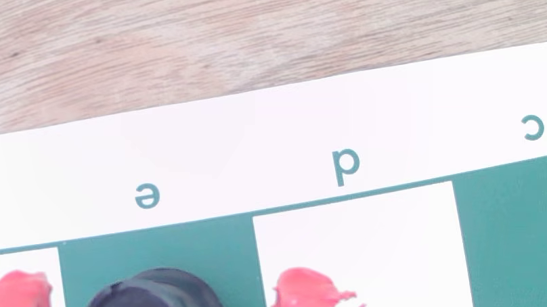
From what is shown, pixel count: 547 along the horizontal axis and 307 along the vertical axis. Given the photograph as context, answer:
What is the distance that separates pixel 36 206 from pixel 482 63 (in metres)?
0.090

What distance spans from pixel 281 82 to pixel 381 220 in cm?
3.2

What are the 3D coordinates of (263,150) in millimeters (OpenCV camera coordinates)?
(-2, -1, 156)

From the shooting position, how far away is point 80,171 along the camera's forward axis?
156 millimetres

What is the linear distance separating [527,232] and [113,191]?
7.9 centimetres

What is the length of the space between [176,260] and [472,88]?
0.065m

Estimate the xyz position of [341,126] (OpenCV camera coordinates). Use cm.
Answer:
(1.3, -0.5, 15.6)

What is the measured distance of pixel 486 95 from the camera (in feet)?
0.514

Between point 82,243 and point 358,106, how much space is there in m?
0.058

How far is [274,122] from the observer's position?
157 mm

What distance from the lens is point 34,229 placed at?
155mm

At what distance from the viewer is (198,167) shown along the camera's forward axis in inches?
6.14

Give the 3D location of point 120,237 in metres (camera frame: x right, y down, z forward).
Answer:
(-0.028, 0.016, 0.154)

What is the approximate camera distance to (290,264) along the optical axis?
0.152 metres

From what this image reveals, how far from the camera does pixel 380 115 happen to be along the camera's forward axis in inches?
6.16

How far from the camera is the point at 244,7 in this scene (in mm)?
163

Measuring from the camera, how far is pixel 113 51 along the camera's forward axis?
162 mm
